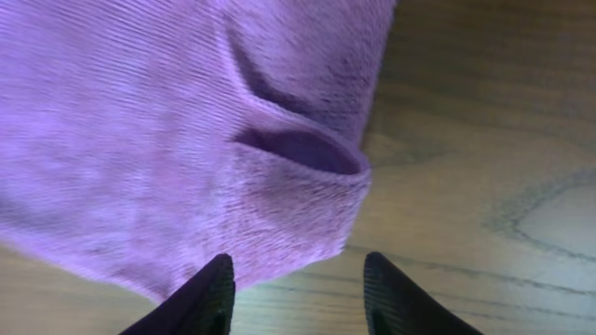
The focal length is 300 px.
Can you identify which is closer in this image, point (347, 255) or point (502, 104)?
point (502, 104)

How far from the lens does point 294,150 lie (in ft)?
0.449

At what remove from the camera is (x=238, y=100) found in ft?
0.430

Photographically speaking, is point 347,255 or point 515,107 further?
point 347,255

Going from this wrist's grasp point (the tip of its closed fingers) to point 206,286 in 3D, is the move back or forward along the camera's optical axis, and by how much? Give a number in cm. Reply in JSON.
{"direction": "back", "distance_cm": 2.4}

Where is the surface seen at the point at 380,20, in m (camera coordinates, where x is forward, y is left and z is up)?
(0.122, -0.035, 0.059)

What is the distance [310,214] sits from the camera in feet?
0.457

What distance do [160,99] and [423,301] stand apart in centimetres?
12.7

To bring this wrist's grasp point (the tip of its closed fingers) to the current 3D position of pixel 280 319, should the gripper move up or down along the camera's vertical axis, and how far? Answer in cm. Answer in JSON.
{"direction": "down", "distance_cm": 5.6}

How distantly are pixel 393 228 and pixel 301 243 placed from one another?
1.94 inches

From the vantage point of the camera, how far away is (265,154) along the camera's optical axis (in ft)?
0.437

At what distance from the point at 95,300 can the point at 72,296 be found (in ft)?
0.044

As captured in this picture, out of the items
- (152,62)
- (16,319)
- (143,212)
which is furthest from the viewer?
(16,319)

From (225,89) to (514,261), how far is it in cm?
17.4

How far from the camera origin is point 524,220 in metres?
0.154

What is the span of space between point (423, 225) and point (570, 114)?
0.269 feet

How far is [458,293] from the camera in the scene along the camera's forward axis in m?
0.170

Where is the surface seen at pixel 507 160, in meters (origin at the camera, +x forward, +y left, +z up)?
(0.143, -0.101, 0.003)

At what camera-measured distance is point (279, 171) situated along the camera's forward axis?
5.27 inches

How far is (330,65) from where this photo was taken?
12.8cm

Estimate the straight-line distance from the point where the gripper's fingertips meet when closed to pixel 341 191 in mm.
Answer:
50

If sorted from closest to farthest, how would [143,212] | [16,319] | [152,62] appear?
1. [152,62]
2. [143,212]
3. [16,319]

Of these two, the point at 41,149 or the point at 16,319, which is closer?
the point at 41,149

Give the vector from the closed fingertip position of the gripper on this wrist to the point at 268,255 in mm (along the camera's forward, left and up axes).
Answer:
(53, 13, -9)

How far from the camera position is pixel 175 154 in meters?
0.142

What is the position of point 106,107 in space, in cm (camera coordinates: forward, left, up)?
(13.5, 8.5, 2.6)
